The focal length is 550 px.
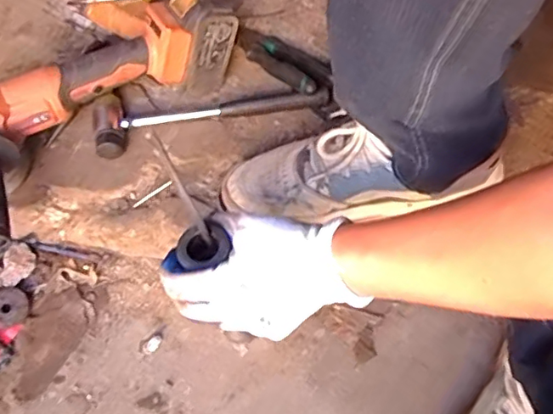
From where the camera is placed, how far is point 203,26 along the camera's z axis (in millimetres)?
607

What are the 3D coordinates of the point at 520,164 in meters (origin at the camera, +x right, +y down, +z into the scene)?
(0.275, -0.048, 0.620)

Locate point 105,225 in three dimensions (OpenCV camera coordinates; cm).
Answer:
(-18.6, 2.0, 60.0)

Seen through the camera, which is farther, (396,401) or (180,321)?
(180,321)

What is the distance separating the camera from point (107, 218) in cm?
60.4

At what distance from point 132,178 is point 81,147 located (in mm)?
85

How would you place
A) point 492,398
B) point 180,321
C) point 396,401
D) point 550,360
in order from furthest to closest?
point 180,321
point 396,401
point 492,398
point 550,360

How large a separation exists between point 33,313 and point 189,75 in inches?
12.83

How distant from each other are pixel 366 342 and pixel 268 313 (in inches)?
8.28

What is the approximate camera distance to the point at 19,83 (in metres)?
0.576

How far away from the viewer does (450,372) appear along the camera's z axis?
555mm

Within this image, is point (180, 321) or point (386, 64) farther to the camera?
point (180, 321)

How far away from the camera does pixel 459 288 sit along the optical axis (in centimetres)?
31.8

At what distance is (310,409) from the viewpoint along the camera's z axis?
1.804 ft

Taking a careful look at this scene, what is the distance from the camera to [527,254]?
276 millimetres

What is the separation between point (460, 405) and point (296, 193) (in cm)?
26.4

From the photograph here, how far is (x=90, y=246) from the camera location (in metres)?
0.648

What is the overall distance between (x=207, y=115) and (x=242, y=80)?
0.090 m

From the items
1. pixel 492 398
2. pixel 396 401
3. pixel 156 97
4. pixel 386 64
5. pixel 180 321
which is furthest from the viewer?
pixel 156 97

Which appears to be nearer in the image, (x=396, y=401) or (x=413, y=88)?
(x=413, y=88)

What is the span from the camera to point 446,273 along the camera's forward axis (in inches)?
12.60

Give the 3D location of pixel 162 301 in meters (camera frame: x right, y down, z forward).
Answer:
(-0.127, 0.106, 0.615)

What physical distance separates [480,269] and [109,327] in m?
0.436
